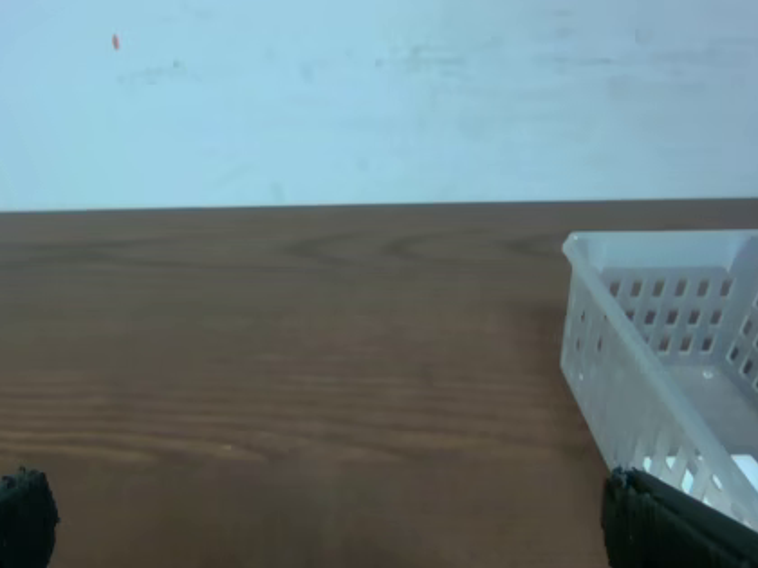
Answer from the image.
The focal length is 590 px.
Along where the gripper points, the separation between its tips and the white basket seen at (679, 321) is 246 millimeters.
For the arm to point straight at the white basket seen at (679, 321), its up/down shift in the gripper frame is 102 millimeters down.
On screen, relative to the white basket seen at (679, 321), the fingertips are lower.
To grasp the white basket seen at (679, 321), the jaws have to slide right.
